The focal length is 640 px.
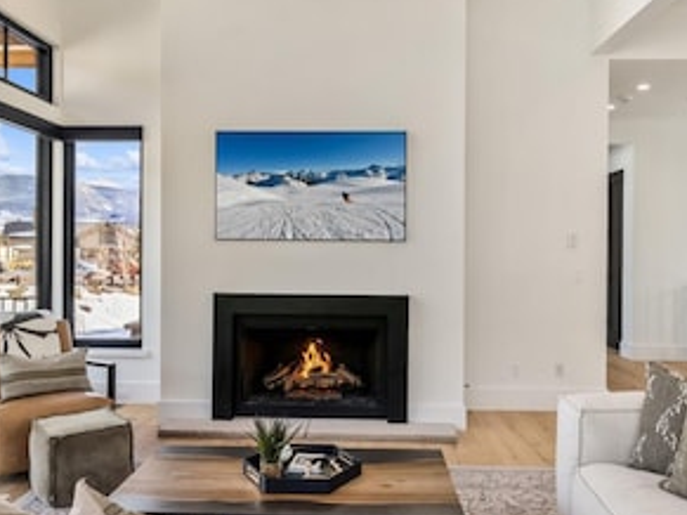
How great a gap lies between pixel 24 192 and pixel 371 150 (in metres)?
2.93

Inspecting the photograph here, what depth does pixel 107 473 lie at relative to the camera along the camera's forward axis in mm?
3357

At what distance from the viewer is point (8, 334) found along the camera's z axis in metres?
4.09

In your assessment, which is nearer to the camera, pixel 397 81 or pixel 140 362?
pixel 397 81

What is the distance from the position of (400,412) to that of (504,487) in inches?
47.3

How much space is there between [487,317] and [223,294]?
7.28 ft

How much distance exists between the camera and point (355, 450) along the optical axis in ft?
9.63

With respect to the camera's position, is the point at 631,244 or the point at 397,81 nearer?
the point at 397,81

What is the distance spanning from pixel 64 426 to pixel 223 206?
1.95 metres

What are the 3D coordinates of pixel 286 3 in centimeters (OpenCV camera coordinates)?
(-41, -186, 470)

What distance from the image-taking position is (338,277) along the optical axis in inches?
186

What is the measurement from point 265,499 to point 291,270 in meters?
2.50

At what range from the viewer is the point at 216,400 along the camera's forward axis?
4.66 meters

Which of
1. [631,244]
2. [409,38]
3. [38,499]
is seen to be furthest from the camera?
[631,244]

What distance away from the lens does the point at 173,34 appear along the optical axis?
4725 millimetres

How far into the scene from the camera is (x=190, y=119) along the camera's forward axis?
473 centimetres

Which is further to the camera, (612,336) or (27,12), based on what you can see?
(612,336)

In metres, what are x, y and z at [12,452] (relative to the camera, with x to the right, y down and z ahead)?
(-1.85, 1.09, 3.61)

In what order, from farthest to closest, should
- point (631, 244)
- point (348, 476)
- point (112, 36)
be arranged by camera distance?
point (631, 244) > point (112, 36) > point (348, 476)

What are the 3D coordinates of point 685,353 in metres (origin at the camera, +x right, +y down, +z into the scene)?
(3.94, 1.10, 7.32)

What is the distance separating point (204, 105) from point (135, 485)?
301cm

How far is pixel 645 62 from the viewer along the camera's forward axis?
5.25 m

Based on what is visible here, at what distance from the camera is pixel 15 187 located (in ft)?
17.1
